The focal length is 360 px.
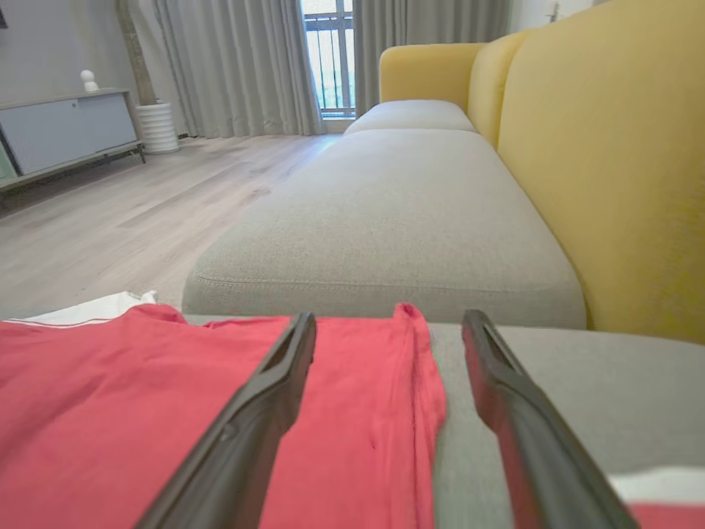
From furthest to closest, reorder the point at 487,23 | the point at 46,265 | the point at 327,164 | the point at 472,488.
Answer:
the point at 487,23 > the point at 46,265 > the point at 327,164 > the point at 472,488

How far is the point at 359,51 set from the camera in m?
3.150

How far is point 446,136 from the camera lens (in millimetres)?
1167

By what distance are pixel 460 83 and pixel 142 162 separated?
2295mm

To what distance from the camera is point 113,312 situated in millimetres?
376

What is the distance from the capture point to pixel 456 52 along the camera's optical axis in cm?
222.7

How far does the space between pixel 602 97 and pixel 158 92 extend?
11.532 feet

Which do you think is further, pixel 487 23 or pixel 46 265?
pixel 487 23

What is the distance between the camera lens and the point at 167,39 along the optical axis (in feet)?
11.150

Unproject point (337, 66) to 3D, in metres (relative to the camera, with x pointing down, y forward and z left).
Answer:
(-1.756, 3.371, 0.127)

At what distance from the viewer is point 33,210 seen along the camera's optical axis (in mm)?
1946

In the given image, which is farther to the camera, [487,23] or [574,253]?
[487,23]

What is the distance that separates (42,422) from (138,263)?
121.9 centimetres

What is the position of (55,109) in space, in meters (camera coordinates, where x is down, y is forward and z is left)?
(-0.849, 2.129, 1.625)

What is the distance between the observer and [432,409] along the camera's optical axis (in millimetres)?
219

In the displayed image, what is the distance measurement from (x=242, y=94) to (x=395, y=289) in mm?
3608

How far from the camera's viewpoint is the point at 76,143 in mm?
2268
